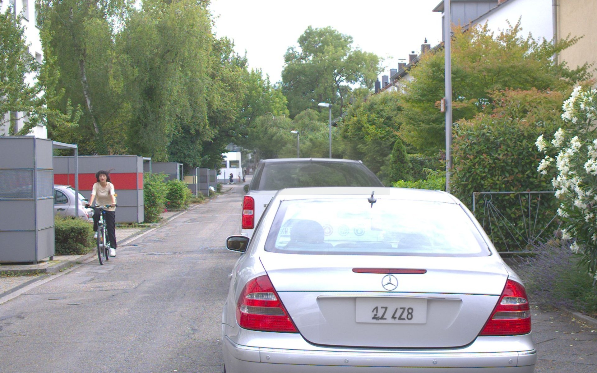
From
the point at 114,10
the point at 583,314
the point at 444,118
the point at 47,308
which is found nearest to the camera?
the point at 583,314

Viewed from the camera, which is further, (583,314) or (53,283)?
(53,283)

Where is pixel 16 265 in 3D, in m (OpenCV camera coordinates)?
(-5.01, 1.48, 19.03)

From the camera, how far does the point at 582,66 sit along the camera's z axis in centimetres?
2314

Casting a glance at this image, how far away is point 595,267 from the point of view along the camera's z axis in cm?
1046

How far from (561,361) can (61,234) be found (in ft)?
45.3

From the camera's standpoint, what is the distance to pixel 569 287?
11.0m

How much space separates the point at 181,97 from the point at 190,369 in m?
40.9

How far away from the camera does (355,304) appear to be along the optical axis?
5470 millimetres

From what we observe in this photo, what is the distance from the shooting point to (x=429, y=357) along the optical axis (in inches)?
216

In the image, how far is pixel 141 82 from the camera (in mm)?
49399

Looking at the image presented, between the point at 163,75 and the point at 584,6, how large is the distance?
95.6ft

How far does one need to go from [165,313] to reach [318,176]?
8.81 ft

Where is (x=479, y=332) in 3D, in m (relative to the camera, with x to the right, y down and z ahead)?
(0.94, 0.76, 5.49)

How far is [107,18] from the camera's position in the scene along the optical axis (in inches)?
1938

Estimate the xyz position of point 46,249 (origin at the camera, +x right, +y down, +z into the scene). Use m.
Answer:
(-4.45, 1.18, 18.97)

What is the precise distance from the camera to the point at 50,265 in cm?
1854

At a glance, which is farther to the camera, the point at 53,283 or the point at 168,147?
the point at 168,147

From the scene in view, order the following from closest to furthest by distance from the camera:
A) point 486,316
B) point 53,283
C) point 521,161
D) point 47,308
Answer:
point 486,316, point 47,308, point 521,161, point 53,283

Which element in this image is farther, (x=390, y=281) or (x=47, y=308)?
(x=47, y=308)

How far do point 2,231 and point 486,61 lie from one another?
9.05m

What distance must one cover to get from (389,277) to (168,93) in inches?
1830

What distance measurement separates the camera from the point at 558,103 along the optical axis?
17.9 meters
